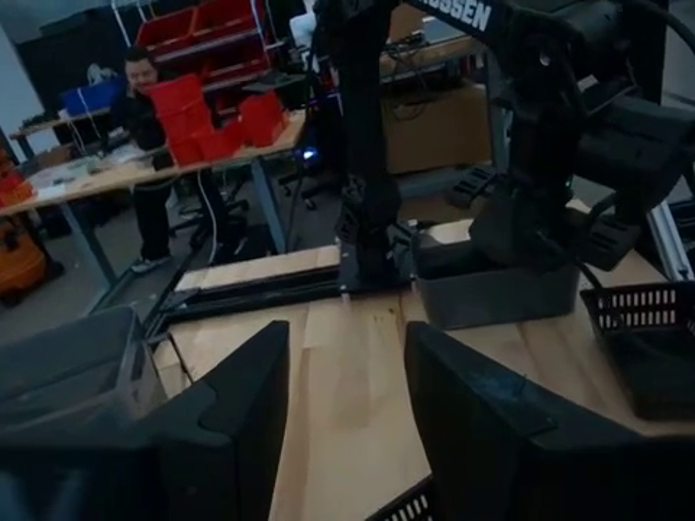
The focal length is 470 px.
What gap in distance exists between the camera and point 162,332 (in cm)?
76.2

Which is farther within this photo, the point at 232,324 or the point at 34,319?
the point at 34,319

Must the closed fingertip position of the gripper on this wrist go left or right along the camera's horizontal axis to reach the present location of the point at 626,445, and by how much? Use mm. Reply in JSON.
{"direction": "right", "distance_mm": 25}

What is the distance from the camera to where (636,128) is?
0.364 meters

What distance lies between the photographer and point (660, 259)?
0.629 m

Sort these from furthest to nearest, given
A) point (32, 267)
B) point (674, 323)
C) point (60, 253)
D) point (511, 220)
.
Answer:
point (60, 253), point (32, 267), point (674, 323), point (511, 220)

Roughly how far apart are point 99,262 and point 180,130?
1.438 m

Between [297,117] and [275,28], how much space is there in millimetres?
1983

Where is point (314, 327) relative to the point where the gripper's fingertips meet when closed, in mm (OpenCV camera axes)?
(-51, 79, 578)

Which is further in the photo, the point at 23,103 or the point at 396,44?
the point at 23,103

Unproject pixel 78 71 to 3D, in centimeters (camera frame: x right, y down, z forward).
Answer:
(-260.9, -183.7, 435.4)

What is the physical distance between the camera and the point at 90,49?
168.78 inches

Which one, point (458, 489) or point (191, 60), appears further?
point (191, 60)

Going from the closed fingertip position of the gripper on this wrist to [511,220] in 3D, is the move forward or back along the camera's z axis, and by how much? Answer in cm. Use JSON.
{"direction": "forward", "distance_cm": 33.8}

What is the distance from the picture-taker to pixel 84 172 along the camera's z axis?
274.0cm

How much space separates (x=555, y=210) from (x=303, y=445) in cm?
34.9

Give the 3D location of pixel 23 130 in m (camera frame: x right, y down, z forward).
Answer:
(-3.149, -1.263, 4.314)

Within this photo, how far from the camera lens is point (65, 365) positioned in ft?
1.282

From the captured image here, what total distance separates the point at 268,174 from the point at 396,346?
7.500 ft

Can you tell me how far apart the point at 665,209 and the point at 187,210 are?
3315 mm

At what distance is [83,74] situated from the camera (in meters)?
4.364

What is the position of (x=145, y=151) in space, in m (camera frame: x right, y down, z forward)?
(-1.242, -0.671, 2.793)

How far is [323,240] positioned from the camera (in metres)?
2.972

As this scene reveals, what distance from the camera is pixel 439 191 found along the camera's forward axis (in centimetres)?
247.2

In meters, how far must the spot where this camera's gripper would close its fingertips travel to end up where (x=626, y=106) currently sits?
0.362

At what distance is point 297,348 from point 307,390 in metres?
0.089

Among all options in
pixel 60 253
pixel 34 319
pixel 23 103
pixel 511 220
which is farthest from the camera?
pixel 23 103
